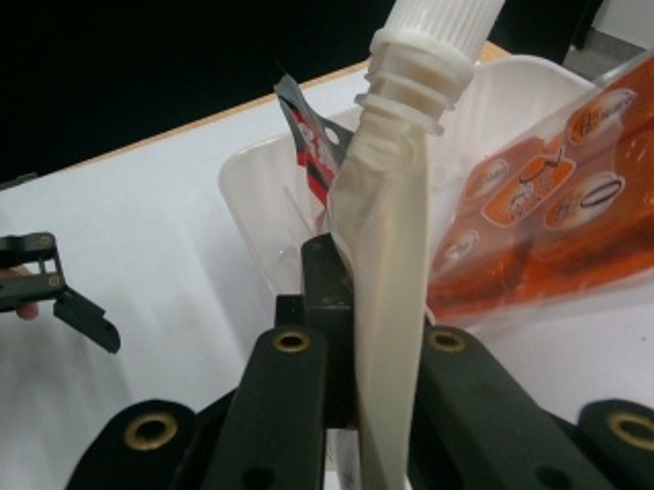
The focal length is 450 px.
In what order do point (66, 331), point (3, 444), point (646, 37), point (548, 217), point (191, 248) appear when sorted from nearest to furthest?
point (548, 217) → point (3, 444) → point (66, 331) → point (191, 248) → point (646, 37)

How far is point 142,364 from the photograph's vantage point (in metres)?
0.278

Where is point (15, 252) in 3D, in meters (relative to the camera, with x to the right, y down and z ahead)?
(-0.155, 0.004, 0.210)

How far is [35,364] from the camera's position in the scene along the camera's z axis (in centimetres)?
28.2

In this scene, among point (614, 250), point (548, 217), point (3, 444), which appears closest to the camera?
point (614, 250)

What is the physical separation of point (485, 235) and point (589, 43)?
1.779 metres

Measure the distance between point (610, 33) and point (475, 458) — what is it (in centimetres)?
194.4

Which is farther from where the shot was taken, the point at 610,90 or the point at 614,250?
the point at 610,90

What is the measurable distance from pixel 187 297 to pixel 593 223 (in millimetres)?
245

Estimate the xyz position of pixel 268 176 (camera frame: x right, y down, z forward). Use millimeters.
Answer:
(-37, -43, 276)

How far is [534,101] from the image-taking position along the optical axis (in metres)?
0.320

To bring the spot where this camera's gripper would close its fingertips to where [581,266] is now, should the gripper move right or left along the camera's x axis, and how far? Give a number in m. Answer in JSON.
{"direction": "right", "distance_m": 0.106}

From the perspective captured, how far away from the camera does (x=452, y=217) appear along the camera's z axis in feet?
1.032

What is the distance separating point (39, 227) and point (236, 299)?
0.640 feet

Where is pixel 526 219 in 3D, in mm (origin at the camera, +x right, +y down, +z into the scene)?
(102, -13, 235)

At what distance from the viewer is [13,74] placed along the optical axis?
2.154 ft

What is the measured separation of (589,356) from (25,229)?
426mm

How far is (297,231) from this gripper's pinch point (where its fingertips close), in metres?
0.199

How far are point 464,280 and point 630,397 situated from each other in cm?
11.0

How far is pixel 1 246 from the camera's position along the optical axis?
205 mm

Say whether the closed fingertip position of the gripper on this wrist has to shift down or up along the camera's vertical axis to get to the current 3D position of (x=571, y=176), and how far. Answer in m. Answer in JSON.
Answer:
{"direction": "up", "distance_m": 0.041}

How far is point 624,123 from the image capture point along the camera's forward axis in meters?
0.222

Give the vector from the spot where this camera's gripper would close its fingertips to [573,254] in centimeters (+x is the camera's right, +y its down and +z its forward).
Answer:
(10.5, -0.2, 8.7)

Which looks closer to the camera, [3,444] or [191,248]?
[3,444]

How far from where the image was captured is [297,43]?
1089mm

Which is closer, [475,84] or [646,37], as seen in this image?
[475,84]

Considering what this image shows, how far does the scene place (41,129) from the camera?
73.3 centimetres
